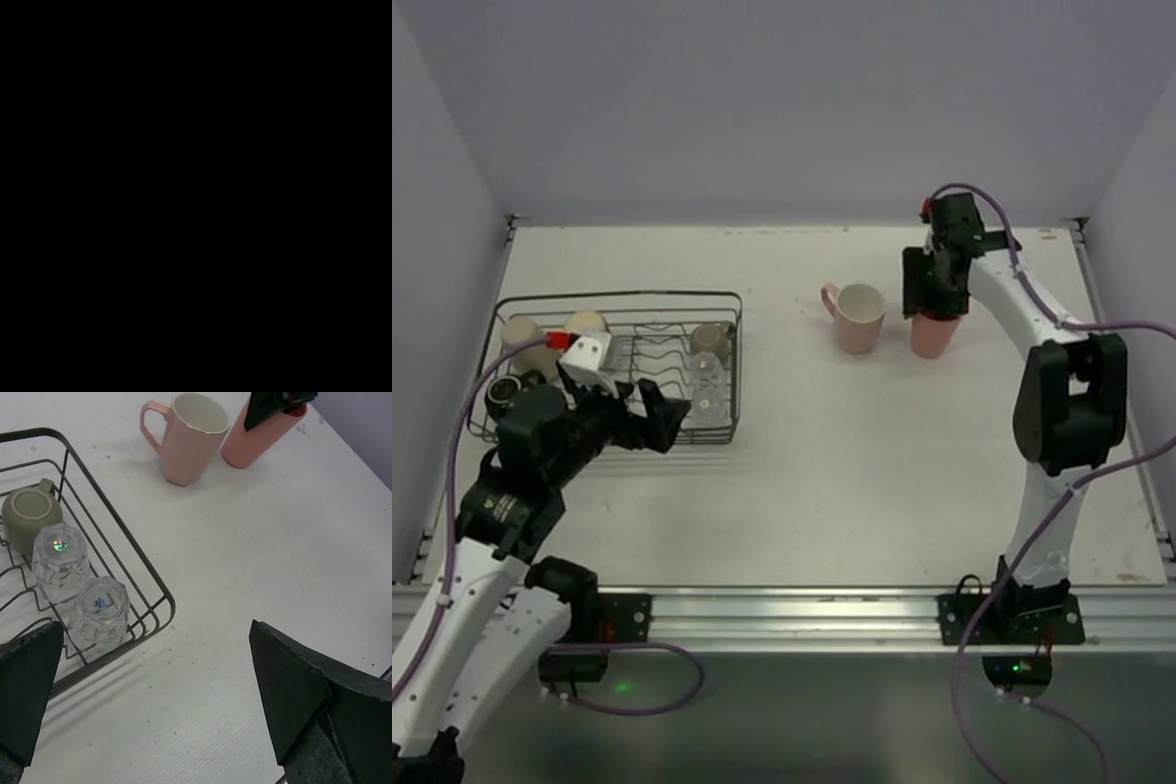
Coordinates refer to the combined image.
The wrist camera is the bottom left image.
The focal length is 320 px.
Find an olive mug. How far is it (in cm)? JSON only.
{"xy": [31, 513], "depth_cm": 32.3}
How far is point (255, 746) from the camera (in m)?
0.366
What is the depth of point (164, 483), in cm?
49.7
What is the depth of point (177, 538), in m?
0.459
